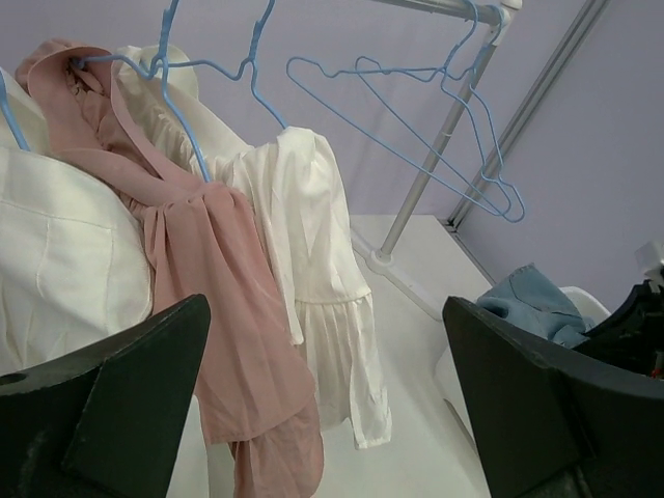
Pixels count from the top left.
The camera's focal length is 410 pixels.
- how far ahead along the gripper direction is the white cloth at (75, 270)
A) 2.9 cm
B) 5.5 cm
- B
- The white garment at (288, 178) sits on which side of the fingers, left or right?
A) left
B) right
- A
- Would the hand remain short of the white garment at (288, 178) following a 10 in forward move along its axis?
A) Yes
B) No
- B
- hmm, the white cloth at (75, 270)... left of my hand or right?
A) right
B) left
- B
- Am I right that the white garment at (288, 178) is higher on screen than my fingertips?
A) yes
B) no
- A
